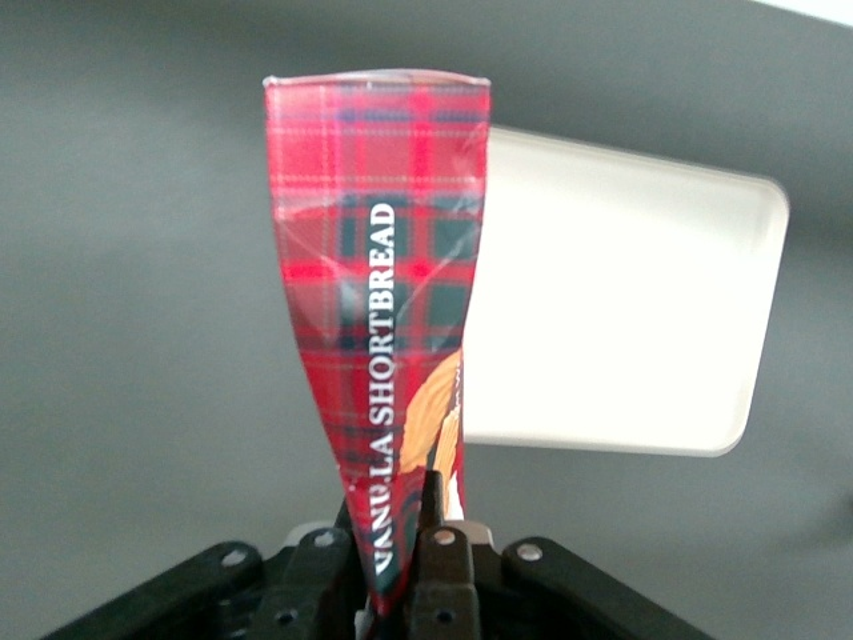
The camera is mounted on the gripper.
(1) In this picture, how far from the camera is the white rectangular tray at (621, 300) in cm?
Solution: 48 cm
